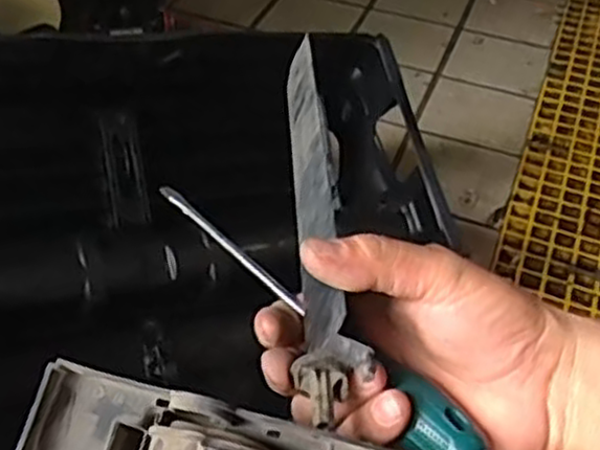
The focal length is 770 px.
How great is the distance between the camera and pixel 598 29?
1.885 m

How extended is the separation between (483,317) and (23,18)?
1.248 metres

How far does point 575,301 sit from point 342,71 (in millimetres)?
507

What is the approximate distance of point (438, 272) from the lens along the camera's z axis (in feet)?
1.090

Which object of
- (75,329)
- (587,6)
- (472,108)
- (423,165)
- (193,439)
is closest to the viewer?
(193,439)

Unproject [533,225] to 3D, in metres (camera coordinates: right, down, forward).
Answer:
(0.396, 0.001, 1.354)

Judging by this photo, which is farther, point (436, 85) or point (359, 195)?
point (436, 85)

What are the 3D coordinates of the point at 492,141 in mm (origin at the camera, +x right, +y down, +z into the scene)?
(370, -162, 1524)

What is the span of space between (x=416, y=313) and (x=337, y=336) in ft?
0.137

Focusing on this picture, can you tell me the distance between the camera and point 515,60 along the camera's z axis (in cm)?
177.4

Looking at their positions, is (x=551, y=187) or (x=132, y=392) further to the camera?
(x=551, y=187)

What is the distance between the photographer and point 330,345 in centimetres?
32.5

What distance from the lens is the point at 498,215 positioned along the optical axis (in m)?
1.370

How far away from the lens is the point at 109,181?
98.9cm

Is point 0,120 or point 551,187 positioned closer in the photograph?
point 0,120

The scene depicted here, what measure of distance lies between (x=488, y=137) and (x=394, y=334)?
122.2cm

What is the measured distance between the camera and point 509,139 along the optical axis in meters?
1.535

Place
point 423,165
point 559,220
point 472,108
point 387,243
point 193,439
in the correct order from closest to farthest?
point 193,439 < point 387,243 < point 423,165 < point 559,220 < point 472,108

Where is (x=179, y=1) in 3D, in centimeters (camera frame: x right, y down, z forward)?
(-29.2, -54.0, 182.7)

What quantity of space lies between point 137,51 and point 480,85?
36.36 inches

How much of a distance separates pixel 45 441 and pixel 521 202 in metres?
1.194

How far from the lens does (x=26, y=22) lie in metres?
1.357

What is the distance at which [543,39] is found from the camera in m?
1.832
